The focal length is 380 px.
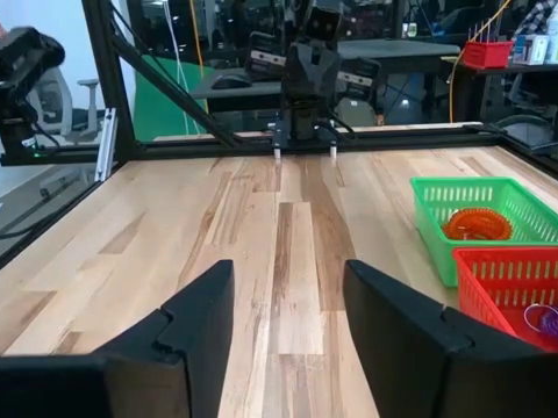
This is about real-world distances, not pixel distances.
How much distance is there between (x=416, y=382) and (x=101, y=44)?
2.513ft

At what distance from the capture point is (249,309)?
350 mm

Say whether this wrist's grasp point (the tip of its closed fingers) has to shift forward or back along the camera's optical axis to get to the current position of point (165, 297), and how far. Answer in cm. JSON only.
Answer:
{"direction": "forward", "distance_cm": 25.9}

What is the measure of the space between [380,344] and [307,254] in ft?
1.14

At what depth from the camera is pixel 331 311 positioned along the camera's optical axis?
1.139ft

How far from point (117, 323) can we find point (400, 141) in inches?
24.43

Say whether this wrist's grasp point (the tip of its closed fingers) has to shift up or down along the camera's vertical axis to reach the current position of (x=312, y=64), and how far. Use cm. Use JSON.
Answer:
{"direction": "up", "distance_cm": 21.2}

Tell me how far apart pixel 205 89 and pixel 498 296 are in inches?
37.49

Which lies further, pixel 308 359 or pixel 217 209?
pixel 217 209

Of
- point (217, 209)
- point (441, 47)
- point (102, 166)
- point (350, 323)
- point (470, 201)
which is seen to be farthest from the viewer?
point (441, 47)

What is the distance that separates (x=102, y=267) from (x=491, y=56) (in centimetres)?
246.1

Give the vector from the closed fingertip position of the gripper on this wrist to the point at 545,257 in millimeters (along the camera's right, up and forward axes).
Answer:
(211, -20, 206)

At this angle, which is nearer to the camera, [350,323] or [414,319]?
[414,319]

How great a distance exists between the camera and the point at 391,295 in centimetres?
8.2

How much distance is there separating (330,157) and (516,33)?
2342 millimetres

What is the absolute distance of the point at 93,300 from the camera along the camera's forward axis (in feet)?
1.21

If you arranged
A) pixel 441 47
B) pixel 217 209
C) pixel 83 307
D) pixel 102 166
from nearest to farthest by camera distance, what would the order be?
pixel 83 307, pixel 217 209, pixel 102 166, pixel 441 47

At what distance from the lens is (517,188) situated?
1.398 ft

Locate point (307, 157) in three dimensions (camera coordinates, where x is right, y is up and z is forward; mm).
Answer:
(54, 100, 736)

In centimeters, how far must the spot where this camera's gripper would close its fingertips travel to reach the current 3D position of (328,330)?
23.7

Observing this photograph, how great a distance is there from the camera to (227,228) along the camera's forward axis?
0.49 meters

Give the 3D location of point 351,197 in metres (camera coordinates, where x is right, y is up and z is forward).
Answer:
(0.105, 0.016, 0.560)

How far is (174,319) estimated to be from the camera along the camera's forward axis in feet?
0.22

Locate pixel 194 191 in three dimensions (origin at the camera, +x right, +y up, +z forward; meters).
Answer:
(-0.139, 0.030, 0.612)

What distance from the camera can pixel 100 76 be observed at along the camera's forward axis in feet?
2.27

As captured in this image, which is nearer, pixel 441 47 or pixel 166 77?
pixel 166 77

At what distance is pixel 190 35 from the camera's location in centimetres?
336.1
